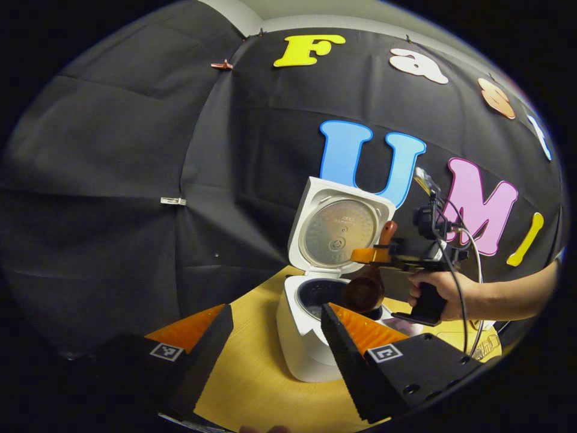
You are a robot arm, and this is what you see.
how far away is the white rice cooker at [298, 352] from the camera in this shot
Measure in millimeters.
around 244 mm
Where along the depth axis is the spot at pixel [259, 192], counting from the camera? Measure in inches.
around 27.2 in
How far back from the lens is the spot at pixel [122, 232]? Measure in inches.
around 17.3 in
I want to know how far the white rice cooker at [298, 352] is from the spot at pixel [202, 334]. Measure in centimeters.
around 24.7 cm
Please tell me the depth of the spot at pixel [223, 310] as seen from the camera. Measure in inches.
around 4.8 in
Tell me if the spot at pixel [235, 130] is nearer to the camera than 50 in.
yes
